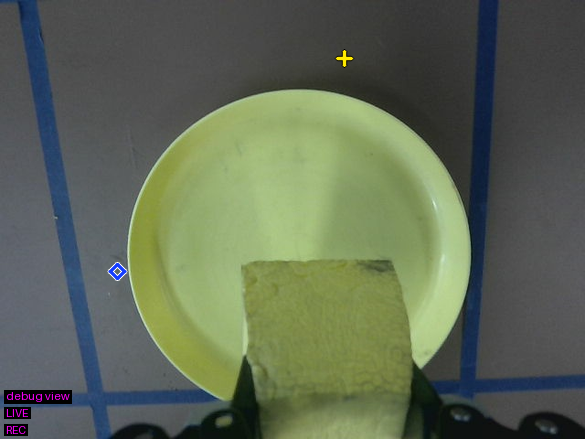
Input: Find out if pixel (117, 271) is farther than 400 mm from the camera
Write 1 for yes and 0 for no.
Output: 0
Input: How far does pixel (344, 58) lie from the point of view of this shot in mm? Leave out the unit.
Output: 222
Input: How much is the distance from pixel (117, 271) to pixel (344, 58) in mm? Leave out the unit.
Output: 177
